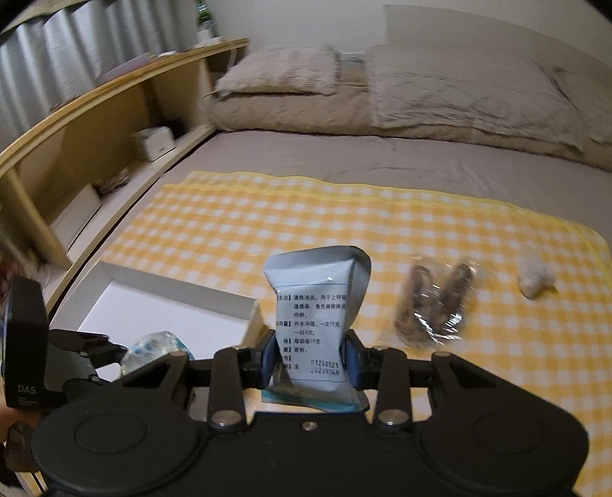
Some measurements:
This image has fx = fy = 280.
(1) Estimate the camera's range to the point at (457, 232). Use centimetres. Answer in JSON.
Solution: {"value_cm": 42.5}
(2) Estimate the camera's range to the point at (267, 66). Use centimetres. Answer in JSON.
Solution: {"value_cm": 71.1}
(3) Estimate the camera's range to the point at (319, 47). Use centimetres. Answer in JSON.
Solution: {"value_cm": 73.6}
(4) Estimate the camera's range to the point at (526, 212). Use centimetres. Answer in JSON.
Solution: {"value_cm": 43.3}
